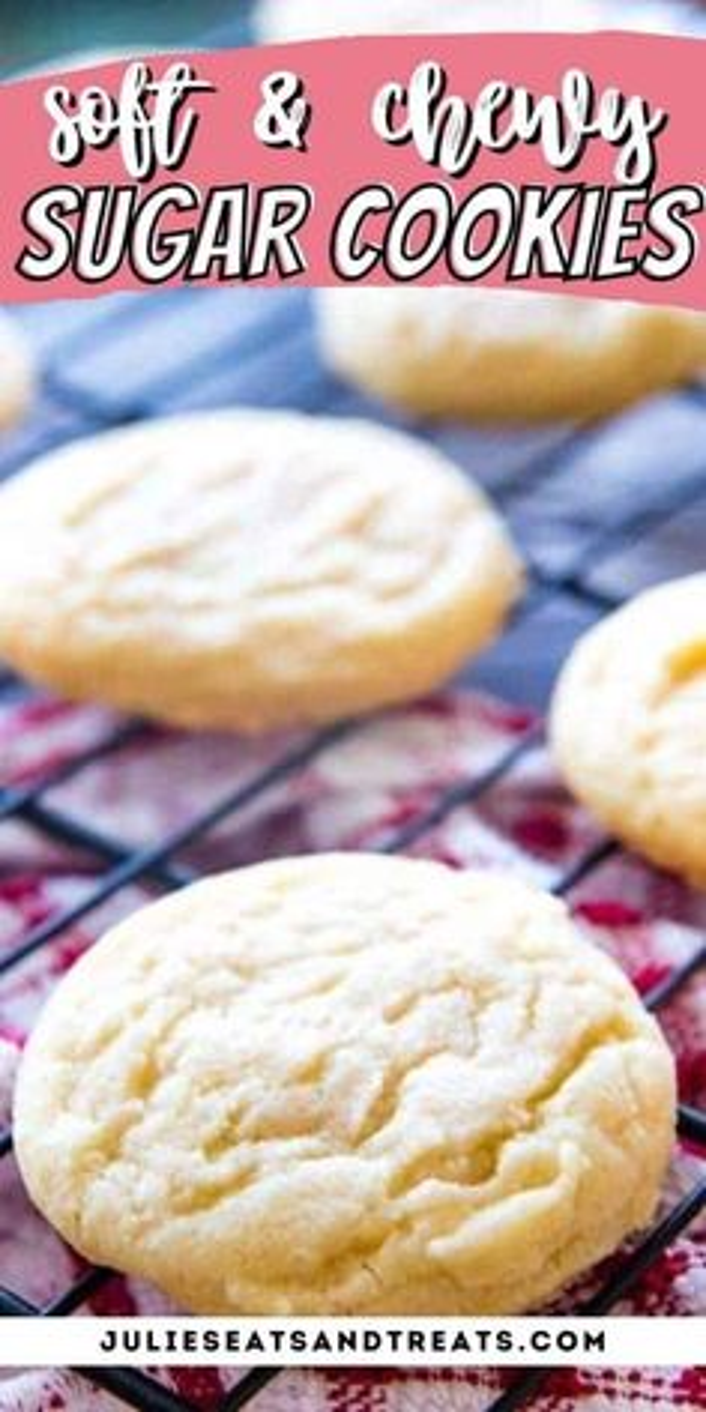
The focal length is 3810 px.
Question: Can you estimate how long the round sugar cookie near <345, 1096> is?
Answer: 2.9 inches.

